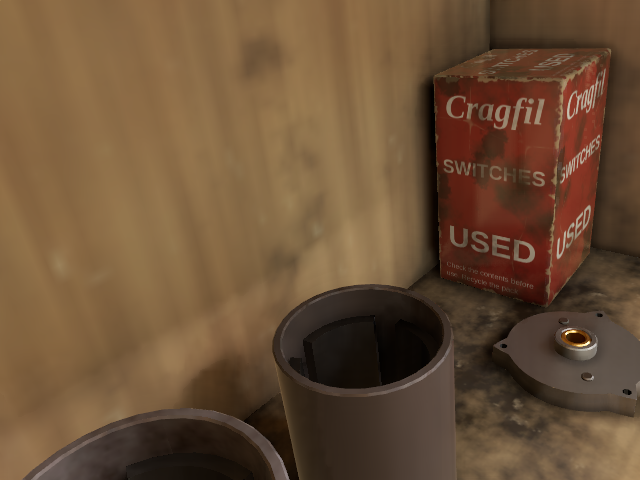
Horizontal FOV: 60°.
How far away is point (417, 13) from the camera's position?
1.122 feet

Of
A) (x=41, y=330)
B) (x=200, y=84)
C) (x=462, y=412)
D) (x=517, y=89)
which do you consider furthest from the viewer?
(x=517, y=89)

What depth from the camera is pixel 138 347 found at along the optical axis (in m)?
0.25

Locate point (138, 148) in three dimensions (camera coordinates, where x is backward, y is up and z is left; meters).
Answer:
(-0.226, 0.038, 0.075)

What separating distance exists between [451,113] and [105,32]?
217 mm

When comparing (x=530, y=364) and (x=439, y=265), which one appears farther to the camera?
(x=439, y=265)

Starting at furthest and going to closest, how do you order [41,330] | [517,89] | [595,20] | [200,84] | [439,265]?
[439,265] → [595,20] → [517,89] → [200,84] → [41,330]

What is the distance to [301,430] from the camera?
0.21 metres

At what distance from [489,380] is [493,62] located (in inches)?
7.88

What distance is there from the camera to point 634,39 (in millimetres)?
349

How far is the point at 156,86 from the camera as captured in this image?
0.23m

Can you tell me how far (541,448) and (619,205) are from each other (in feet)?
0.70

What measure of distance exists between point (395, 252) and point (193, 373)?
170mm

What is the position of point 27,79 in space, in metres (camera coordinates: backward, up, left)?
(-0.190, 0.056, 0.101)

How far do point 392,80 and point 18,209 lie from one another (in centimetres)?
22.6

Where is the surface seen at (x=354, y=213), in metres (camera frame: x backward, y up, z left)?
(-0.342, 0.016, -0.021)

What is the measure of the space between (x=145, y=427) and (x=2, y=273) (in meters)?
0.08

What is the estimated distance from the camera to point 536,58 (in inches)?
13.77

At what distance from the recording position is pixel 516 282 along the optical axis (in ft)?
1.21

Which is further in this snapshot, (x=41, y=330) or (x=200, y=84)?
(x=200, y=84)

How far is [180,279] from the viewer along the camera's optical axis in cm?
25.7

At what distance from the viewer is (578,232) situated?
0.38m

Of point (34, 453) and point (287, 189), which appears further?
point (287, 189)
